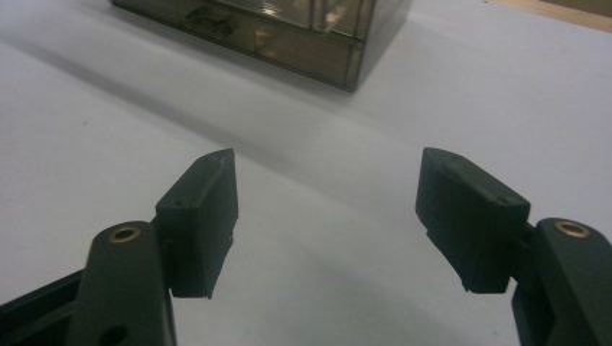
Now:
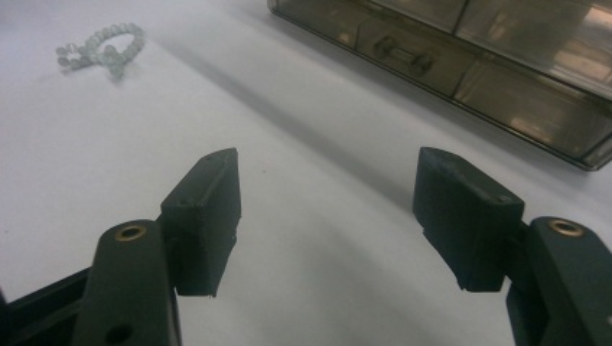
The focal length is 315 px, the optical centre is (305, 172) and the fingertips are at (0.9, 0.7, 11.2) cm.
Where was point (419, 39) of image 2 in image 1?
[221, 10]
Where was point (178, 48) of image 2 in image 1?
[20, 41]
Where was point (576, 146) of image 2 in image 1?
[338, 74]
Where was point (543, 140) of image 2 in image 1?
[319, 74]
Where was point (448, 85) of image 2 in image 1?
[248, 43]
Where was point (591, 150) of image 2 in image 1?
[345, 75]
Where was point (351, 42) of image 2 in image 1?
[175, 20]
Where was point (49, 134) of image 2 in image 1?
out of view
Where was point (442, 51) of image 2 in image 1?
[239, 17]
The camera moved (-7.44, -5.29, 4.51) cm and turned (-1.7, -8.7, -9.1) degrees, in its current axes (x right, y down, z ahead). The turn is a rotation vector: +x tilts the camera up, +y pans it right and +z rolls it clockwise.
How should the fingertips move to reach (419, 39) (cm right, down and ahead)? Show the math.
In image 1: (221, 10)
Lens distortion: small
Corrected for the turn = (221, 10) rotated by (1.7, 8.7, 9.1) degrees = (296, -6)
Disparity in x = 296 - 419 = -123 px
Pixels from centre = 296 - 305 = -9 px
Depth = (focal length * move right - pixels from centre * move ahead) / disparity = (315 * (-7.44) - (-9) * 4.51) / (-123) = (-2343.6 - (-40.59)) / (-123) = -2303.01 / (-123) = 18.7 cm
Right of the camera = (x - centre x) * depth / focal length = (419 - 305) * 18.7 / 315 = 6.8 cm
Down from the camera = (y - centre y) * depth / focal length = (39 - 172) * 18.7 / 315 = -7.9 cm
From the fingertips = (right, down, depth) - fingertips = (6.8, -7.9, 18.7) - (0.9, 0.7, 11.2) = (5.9, -8.6, 7.5) cm
Would closing now pinch that exact spot? no
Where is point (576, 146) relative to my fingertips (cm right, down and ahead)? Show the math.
In image 1: (338, 74)
Lens distortion: small
Corrected for the turn = (338, 74) rotated by (1.7, 8.7, 9.1) degrees = (405, 71)
Disparity in x = 405 - 576 = -171 px
Pixels from centre = 405 - 305 = 100 px
Depth = (focal length * move right - pixels from centre * move ahead) / disparity = (315 * (-7.44) - 100 * 4.51) / (-171) = (-2343.6 - 451) / (-171) = -2794.6 / (-171) = 16.3 cm
Right of the camera ~ 14.2 cm
Down from the camera ~ -1.4 cm
From the fingertips = (right, down, depth) - fingertips = (14.2, -1.4, 16.3) - (0.9, 0.7, 11.2) = (13.3, -2.1, 5.1) cm
Would closing now pinch that exact spot? no
